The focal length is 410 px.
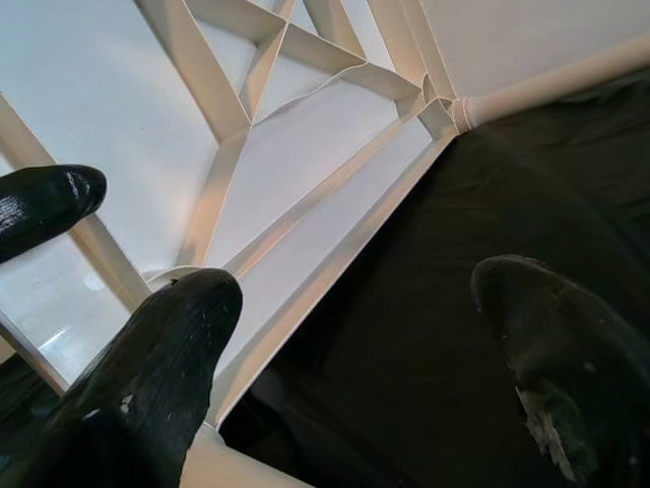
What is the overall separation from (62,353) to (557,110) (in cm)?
55.6

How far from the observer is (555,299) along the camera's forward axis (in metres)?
0.07

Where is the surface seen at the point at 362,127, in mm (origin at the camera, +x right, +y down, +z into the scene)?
(33, -106, 399)

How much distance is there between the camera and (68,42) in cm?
21.8

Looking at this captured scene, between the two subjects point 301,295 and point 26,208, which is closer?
point 26,208

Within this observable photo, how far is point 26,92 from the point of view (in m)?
0.20

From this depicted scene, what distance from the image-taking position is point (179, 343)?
69mm

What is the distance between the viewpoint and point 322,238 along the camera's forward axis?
12.79 inches

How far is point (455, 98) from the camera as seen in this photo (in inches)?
22.02

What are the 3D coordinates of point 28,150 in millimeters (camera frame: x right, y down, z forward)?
(-137, -39, 186)

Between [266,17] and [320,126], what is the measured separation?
0.313ft

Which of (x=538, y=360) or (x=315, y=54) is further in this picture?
(x=315, y=54)

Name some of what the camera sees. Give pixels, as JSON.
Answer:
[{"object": "panel", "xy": [254, 131]}]

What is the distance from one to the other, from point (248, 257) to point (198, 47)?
13.6 centimetres

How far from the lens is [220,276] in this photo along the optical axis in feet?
0.31

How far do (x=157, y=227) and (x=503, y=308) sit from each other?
20.0 cm

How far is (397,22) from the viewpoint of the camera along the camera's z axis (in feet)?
1.53

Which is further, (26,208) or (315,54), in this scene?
(315,54)
